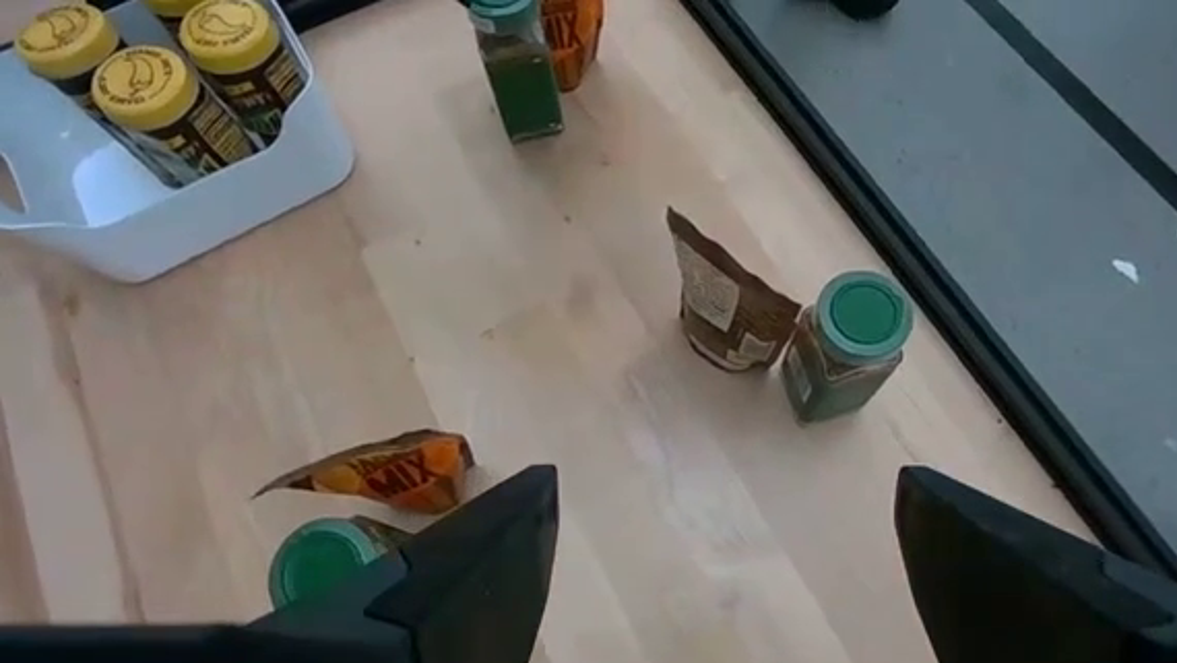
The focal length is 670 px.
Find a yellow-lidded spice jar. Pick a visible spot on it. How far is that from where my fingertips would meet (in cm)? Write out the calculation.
Where the fingertips would meet: pixel (728, 487), depth: about 10.9 cm
Yellow-lidded spice jar: pixel (236, 50), depth: about 37.1 cm
Forward = object depth - fingertip depth = 37.1 - 10.9 = 26.2 cm
Right of the fingertips: about -25.0 cm
Down from the fingertips: about -19.9 cm
Total distance = sqrt(forward^2 + right^2 + down^2) = sqrt(26.2^2 + (-25.0)^2 + (-19.9)^2) = 41.3 cm
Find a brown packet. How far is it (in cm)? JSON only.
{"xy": [736, 312], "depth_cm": 36.1}
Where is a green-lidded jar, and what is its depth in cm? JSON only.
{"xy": [851, 333], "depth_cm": 31.1}
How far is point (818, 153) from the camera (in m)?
0.454
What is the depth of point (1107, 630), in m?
0.062
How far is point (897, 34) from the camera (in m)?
1.624
